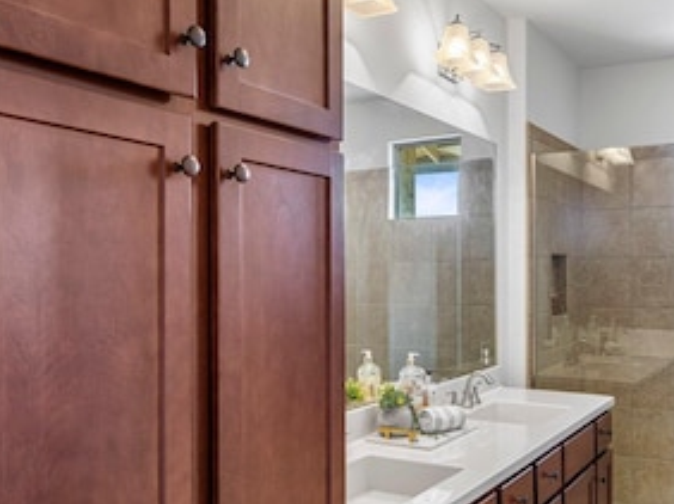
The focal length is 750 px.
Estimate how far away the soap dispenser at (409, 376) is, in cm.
256.8
